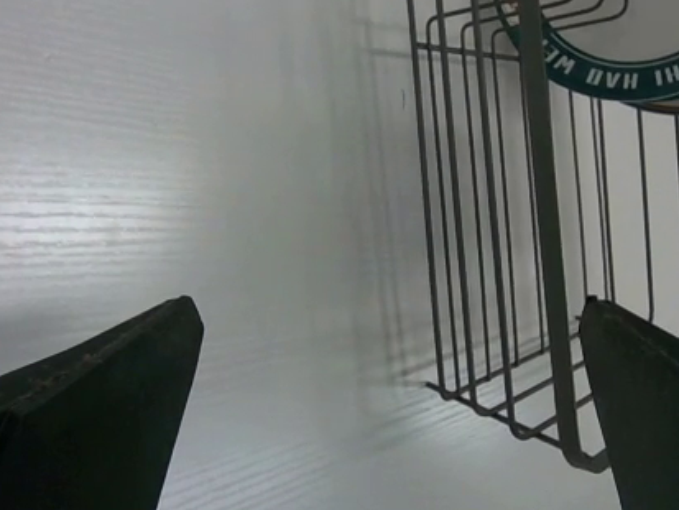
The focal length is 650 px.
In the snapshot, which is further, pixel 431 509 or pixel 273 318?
pixel 431 509

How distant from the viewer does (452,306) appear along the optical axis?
377mm

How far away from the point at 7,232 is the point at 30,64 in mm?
60

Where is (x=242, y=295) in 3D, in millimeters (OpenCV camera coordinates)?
(-42, 18, 292)

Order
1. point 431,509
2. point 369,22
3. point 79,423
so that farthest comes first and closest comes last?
point 431,509 → point 369,22 → point 79,423

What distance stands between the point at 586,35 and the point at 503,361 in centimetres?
22.2

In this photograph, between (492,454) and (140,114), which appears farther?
(492,454)

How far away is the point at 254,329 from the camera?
0.296 m

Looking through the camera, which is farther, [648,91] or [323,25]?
[648,91]

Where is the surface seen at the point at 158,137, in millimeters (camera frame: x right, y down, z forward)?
(-72, -47, 267)

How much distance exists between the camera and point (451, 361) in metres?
0.384

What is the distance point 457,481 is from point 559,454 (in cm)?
11.5

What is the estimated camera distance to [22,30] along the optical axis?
0.773 feet

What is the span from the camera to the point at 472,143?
39.1 centimetres

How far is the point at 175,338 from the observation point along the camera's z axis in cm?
13.9

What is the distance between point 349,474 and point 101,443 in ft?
0.803

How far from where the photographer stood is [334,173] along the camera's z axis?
32.7 centimetres

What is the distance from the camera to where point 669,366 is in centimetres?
9.4

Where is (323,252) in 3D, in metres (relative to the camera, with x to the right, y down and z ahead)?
(-0.007, -0.001, 0.322)

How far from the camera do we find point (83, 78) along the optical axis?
0.816 feet

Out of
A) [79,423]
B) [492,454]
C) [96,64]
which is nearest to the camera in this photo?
[79,423]

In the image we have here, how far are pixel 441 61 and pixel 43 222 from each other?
8.36 inches

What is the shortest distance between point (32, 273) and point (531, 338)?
31.5 centimetres
